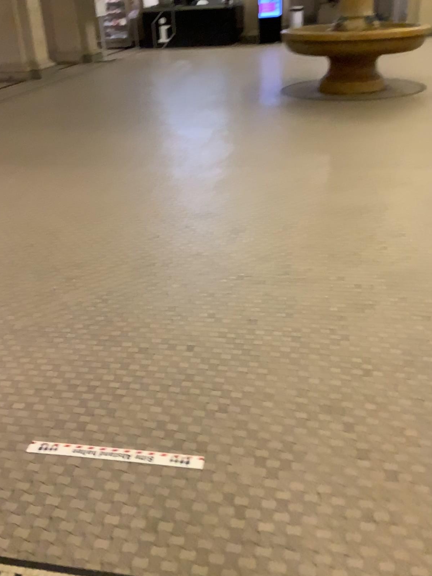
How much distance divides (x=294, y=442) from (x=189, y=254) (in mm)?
1570

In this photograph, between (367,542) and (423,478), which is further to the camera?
(423,478)

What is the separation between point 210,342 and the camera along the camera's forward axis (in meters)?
2.41

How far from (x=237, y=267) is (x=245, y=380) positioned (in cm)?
98

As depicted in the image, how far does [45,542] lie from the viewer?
158cm

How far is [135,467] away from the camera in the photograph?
5.94 feet

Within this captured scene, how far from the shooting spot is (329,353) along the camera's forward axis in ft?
7.57

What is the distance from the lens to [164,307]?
8.84ft

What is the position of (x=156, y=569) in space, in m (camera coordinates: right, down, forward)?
(-0.15, 0.73, 1.50)

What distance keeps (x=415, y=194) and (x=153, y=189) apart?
1.89 m

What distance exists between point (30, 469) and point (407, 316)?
1.66m

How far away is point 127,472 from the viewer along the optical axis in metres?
1.79

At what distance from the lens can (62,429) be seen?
6.48ft

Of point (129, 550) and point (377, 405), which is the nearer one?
point (129, 550)

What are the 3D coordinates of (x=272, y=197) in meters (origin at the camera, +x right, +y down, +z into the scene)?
(0.40, -0.64, 3.99)

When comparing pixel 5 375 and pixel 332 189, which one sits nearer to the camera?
pixel 5 375

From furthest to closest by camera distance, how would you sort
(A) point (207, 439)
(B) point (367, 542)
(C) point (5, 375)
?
1. (C) point (5, 375)
2. (A) point (207, 439)
3. (B) point (367, 542)

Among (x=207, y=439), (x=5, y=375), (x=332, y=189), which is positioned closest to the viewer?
(x=207, y=439)

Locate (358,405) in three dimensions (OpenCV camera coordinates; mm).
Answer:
(503, 411, 2023)

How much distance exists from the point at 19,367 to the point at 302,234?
5.96 ft

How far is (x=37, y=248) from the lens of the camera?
3397mm

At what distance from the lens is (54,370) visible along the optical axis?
229 cm

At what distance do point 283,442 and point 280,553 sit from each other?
41 centimetres
